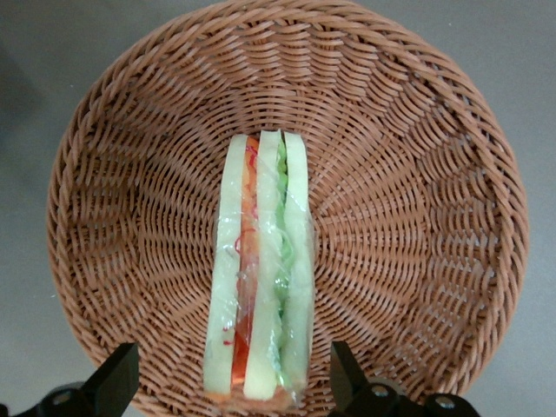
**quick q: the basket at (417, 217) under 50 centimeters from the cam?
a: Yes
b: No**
a

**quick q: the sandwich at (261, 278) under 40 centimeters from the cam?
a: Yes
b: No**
a

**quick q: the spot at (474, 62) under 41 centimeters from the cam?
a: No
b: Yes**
b

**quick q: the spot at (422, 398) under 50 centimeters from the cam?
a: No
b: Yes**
b

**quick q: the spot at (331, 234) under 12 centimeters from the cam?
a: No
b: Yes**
a

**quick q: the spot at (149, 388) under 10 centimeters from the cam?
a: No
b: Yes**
a

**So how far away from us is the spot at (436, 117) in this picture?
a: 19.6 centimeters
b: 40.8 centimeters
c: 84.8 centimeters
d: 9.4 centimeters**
a

